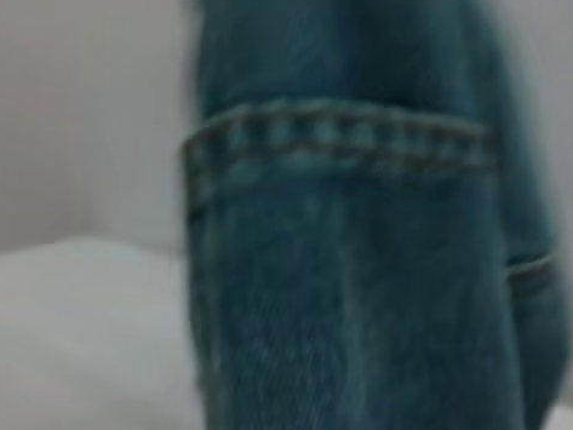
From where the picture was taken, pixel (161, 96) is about 61.9cm away.
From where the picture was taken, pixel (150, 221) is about 67.0cm away.
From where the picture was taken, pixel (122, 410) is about 39.9cm away.
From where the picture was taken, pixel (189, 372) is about 44.3cm away.
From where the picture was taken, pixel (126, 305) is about 54.6cm away.
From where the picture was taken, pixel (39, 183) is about 75.8cm away.
